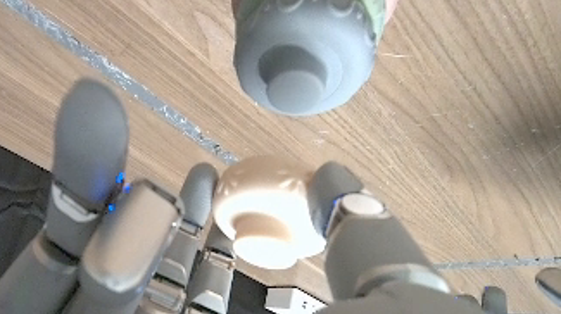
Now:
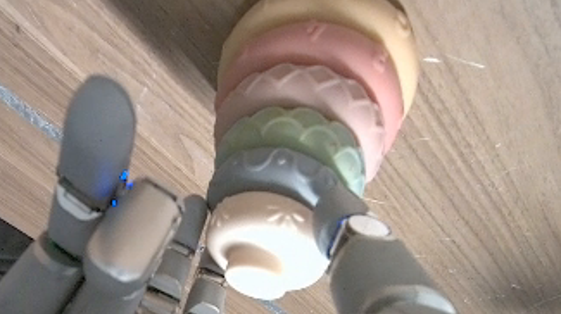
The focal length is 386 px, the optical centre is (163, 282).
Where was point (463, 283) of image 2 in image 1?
[482, 137]
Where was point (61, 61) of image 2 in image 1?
out of view
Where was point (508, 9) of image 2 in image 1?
out of view
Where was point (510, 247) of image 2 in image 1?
[532, 85]
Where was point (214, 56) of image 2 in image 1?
out of view
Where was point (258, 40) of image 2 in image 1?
out of view
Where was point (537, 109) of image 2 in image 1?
out of view
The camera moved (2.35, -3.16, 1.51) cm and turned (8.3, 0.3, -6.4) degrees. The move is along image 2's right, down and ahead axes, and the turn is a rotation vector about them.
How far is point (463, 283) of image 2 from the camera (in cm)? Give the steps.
Match in image 1: (482, 137)
Lens distortion: small, but non-square pixels can throw off triangulation
Depth ≈ 28.9 cm
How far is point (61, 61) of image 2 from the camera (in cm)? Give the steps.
Match in image 1: out of view, so can't triangulate
Depth ≈ 24.4 cm
